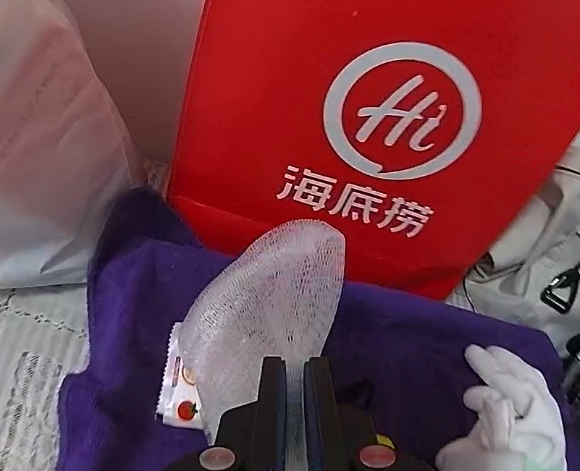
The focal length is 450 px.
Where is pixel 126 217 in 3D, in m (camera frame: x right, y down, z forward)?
(-0.101, -0.012, 0.262)

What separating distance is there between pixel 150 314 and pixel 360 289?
0.139 meters

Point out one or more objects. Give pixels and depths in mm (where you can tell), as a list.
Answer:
- red paper bag [394, 66]: 205 mm
- small snack packet [180, 399]: 231 mm
- purple towel [133, 334]: 224 mm
- white glove [510, 406]: 254 mm
- white mesh net bag [271, 298]

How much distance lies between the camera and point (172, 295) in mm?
257

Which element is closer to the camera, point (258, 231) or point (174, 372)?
point (174, 372)

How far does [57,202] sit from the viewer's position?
0.693 ft

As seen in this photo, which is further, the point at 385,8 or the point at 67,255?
the point at 67,255

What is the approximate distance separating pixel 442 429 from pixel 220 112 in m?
0.249

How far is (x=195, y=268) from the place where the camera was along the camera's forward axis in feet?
0.876

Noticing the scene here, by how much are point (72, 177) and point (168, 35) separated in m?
0.146

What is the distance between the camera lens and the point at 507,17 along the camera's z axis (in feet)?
0.595

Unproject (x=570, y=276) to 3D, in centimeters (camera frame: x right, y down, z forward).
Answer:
(23.3, 3.2, 31.7)

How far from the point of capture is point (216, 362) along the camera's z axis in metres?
0.134

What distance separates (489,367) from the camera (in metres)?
0.289

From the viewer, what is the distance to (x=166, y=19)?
289 mm

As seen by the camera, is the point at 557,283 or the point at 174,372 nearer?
the point at 174,372

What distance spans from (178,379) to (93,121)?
150 millimetres

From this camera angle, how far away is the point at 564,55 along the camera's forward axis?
192 mm
